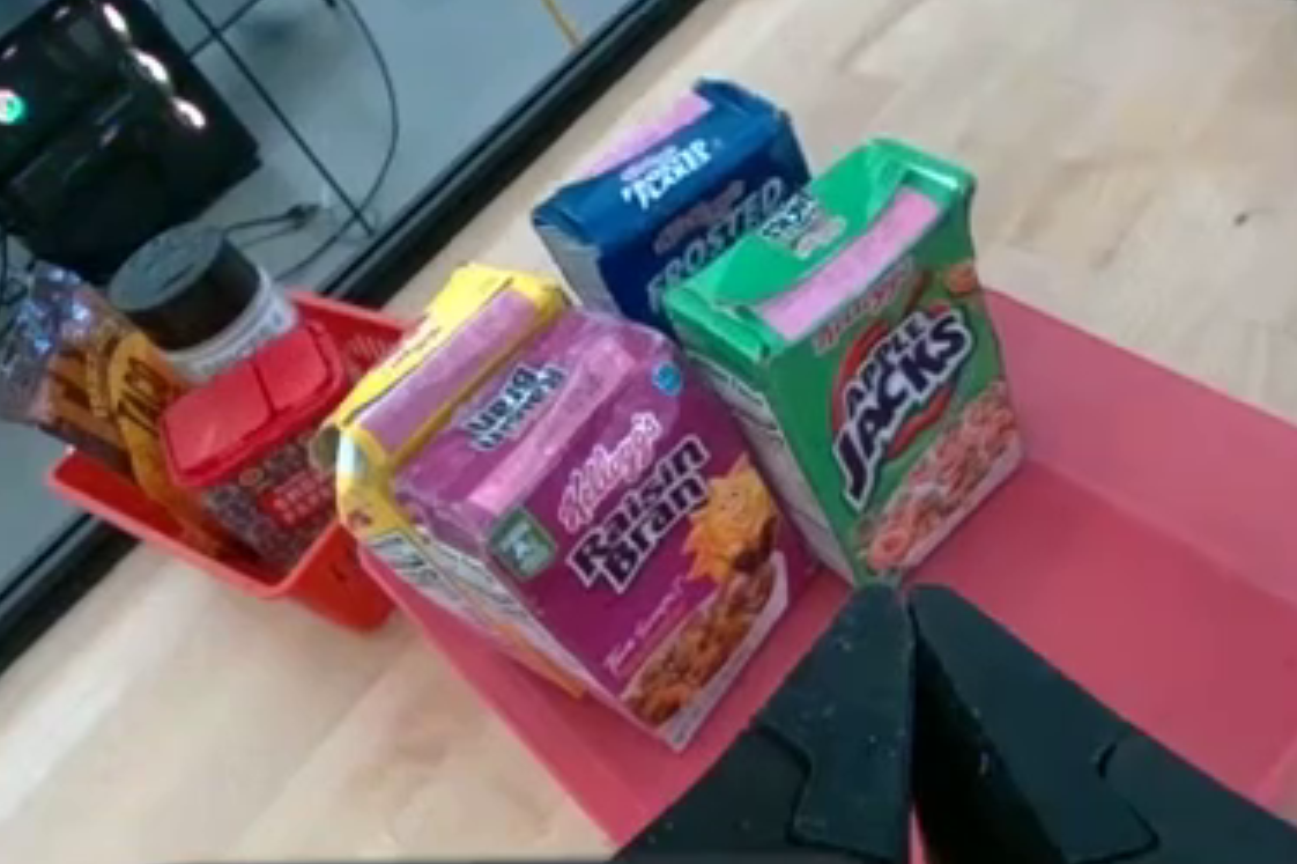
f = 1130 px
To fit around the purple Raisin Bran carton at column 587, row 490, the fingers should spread 7.6 centimeters.
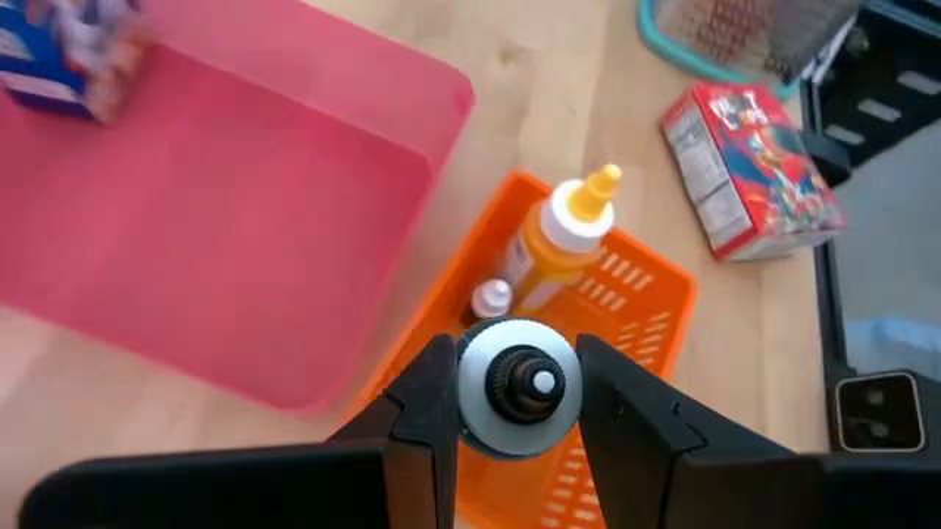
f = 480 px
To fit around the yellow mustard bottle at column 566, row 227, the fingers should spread 3.4 centimeters.
